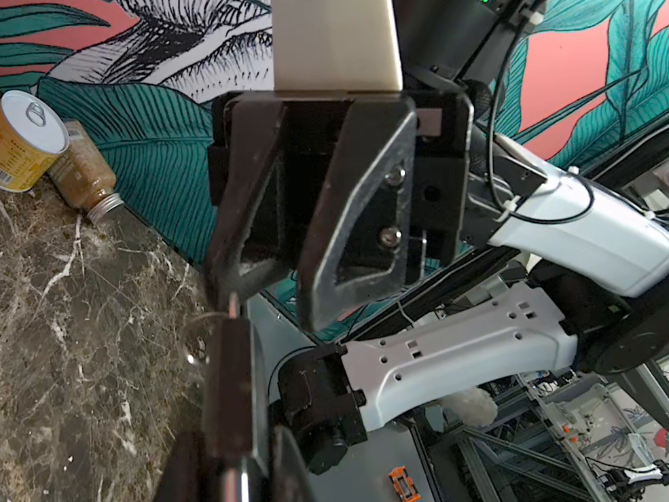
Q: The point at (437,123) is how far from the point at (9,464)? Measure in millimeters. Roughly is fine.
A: Around 332 millimeters, point to point.
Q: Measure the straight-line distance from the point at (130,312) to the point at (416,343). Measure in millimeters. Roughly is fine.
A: My estimate is 291 millimeters.
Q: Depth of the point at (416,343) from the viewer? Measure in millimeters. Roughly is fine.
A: Roughly 469 millimeters from the viewpoint.
